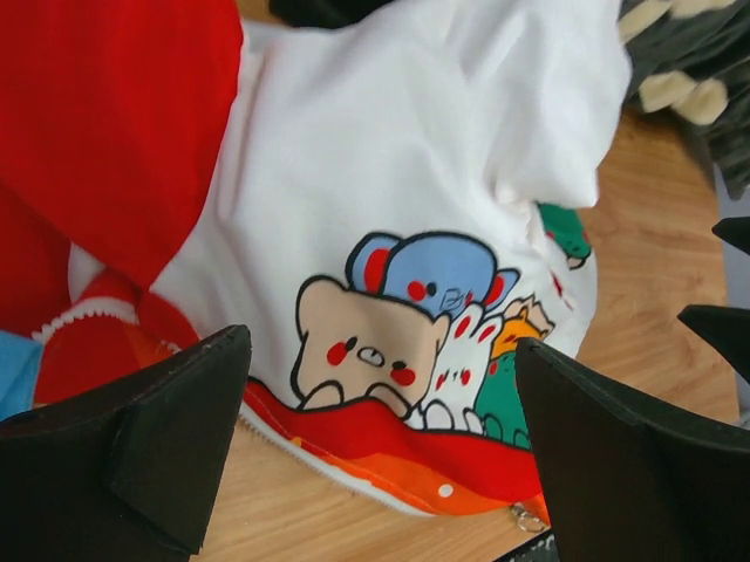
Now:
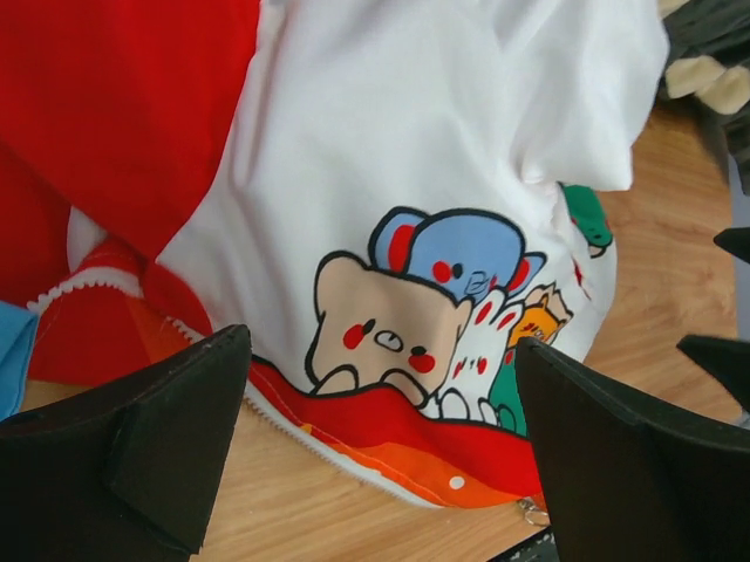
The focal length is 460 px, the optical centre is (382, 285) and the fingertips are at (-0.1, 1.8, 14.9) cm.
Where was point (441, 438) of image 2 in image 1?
[427, 448]
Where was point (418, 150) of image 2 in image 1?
[391, 179]
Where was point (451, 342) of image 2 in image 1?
[431, 356]
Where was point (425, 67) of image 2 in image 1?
[395, 102]
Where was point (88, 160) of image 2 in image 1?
[85, 202]
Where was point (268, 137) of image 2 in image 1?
[249, 175]
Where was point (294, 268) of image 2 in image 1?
[276, 292]
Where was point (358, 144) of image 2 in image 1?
[333, 177]
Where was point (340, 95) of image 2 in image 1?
[315, 133]
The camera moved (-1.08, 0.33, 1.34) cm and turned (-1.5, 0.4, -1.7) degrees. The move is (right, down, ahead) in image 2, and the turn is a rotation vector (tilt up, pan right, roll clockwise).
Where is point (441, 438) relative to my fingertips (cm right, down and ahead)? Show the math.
In image 1: (427, 448)
Lens distortion: small
With the camera's turn undone = (427, 448) rotated by (1.5, -0.4, 1.7) degrees = (419, 436)
Shift in x = 419 − 441 = -22 px
Pixels from centre = 419 − 382 = 37 px
Depth = (focal length × move right − pixels from centre × move ahead) / shift = (460 × (-1.08) − 37 × 1.34) / (-22) = (-496.8 − 49.58) / (-22) = -546.38 / (-22) = 24.8 cm
Right of the camera = (x − centre x) × depth / focal length = (441 − 382) × 24.8 / 460 = 3.2 cm
Down from the camera = (y − centre y) × depth / focal length = (438 − 285) × 24.8 / 460 = 8.2 cm
From the fingertips = (right, down, depth) − fingertips = (3.2, 8.2, 24.8) − (-0.1, 1.8, 14.9) = (3.3, 6.4, 9.9) cm
Would closing now pinch that exact spot? no
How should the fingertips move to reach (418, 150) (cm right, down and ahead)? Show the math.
In image 1: (391, 179)
Lens distortion: small
With the camera's turn undone = (391, 179) rotated by (1.5, -0.4, 1.7) degrees = (391, 167)
Shift in x = 391 − 418 = -27 px
Pixels from centre = 391 − 382 = 9 px
Depth = (focal length × move right − pixels from centre × move ahead) / shift = (460 × (-1.08) − 9 × 1.34) / (-27) = (-496.8 − 12.06) / (-27) = -508.86 / (-27) = 18.8 cm
Right of the camera = (x − centre x) × depth / focal length = (418 − 382) × 18.8 / 460 = 1.5 cm
Down from the camera = (y − centre y) × depth / focal length = (150 − 285) × 18.8 / 460 = -5.5 cm
From the fingertips = (right, down, depth) − fingertips = (1.5, -5.5, 18.8) − (-0.1, 1.8, 14.9) = (1.6, -7.3, 3.9) cm
Would closing now pinch that exact spot? no
